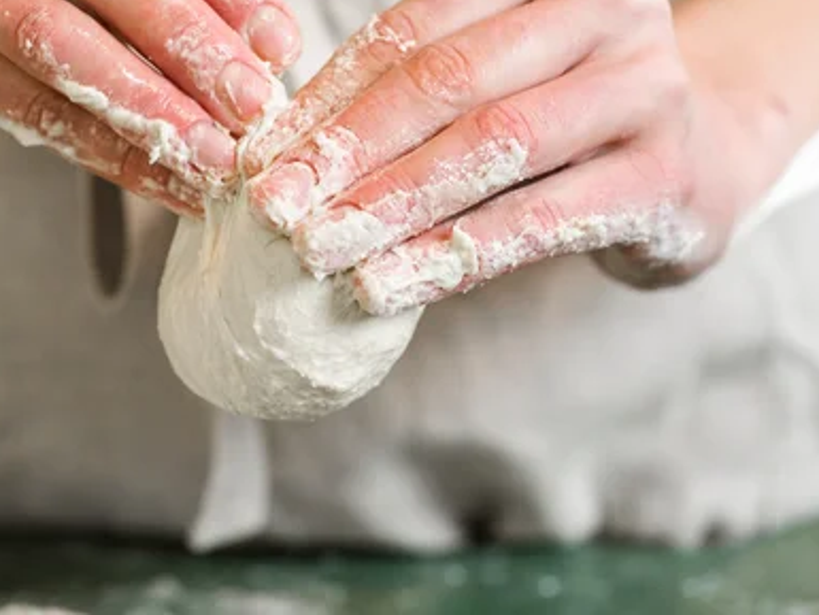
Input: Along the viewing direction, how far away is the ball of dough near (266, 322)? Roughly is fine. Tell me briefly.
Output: Roughly 48 cm.
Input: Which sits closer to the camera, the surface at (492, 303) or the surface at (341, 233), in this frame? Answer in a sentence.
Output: I'd say the surface at (341, 233).
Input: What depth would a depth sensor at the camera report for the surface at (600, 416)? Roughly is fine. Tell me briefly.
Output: About 63 cm.
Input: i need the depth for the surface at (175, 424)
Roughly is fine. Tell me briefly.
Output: Estimated at 63 cm.
